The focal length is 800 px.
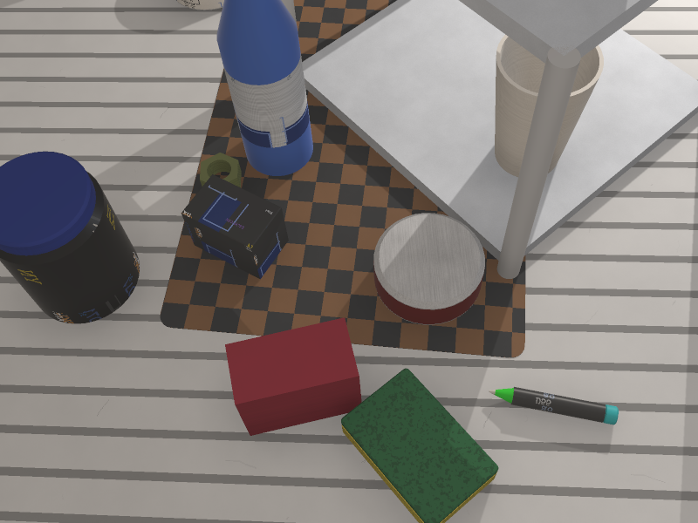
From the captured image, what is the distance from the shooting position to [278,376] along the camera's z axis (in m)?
0.531

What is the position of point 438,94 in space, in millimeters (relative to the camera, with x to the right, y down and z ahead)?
(80, -149, 714)

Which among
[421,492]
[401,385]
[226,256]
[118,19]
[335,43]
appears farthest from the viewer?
[118,19]

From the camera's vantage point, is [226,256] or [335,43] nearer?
[226,256]

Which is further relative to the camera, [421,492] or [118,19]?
[118,19]

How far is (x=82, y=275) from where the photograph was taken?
0.573 meters

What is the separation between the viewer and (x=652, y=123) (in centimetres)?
68.8

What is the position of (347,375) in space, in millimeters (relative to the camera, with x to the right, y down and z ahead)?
(-1, 75, 529)

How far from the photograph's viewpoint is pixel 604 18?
17.54 inches

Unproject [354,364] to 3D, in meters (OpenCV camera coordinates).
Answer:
(0.004, 0.069, 0.533)

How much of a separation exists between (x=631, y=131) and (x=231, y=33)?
35.0 cm

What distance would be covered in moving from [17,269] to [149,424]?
14.6cm

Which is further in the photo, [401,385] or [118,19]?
[118,19]

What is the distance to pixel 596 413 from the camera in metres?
0.564

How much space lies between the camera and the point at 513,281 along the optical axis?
63.3 centimetres

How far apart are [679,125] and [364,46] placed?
290 mm

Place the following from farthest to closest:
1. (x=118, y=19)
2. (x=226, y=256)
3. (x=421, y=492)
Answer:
(x=118, y=19), (x=226, y=256), (x=421, y=492)

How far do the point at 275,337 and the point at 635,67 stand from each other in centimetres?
42.1

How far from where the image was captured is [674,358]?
595 millimetres

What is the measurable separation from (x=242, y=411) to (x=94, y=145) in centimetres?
31.9

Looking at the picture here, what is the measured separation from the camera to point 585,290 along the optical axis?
24.67 inches

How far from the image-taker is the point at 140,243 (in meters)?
0.667

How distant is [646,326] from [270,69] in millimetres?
342
